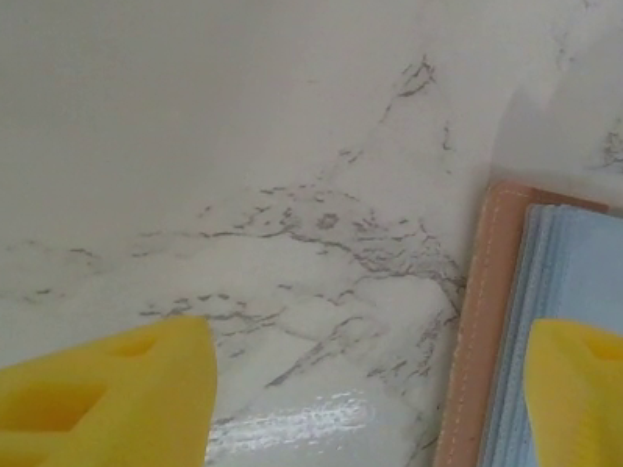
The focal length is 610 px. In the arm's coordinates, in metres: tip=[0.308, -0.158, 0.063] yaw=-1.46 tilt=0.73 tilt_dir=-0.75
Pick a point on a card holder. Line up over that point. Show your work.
Card holder: pixel (492, 413)
Going straight down, the gripper lands at: (240, 276)
Error right in the image ≈ 0.069 m
Error up in the image ≈ -0.046 m
Image right, in the arm's axes = (cos(yaw), sin(yaw)) = (cos(-1.46), sin(-1.46)) = (0.111, -0.994)
Image up, in the arm's axes = (-sin(yaw), cos(yaw)) = (0.994, 0.111)
Move = error right × image right + error up × image up = 0.069 × (0.111, -0.994) + (-0.046) × (0.994, 0.111) = (-0.038, -0.074) m
Target = tip + move = (0.308, -0.158) + (-0.038, -0.074) = (0.270, -0.232) m
Length of the move = √((-0.038)² + (-0.074)²) = 0.083 m
Already lined up (within 0.02 m)? 0.083 ≥ 0.02, so no
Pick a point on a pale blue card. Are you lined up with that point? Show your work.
Pale blue card: pixel (601, 303)
Going straight down, the gripper lands at: (240, 276)
Error right in the image ≈ 0.108 m
Error up in the image ≈ -0.019 m
Image right, in the arm's axes = (cos(yaw), sin(yaw)) = (cos(-1.46), sin(-1.46)) = (0.111, -0.994)
Image up, in the arm's axes = (-sin(yaw), cos(yaw)) = (0.994, 0.111)
Move = error right × image right + error up × image up = 0.108 × (0.111, -0.994) + (-0.019) × (0.994, 0.111) = (-0.007, -0.109) m
Target = tip + move = (0.308, -0.158) + (-0.007, -0.109) = (0.301, -0.267) m
Length of the move = √((-0.007)² + (-0.109)²) = 0.109 m
Lined up (within 0.02 m)? 0.109 ≥ 0.02, so no
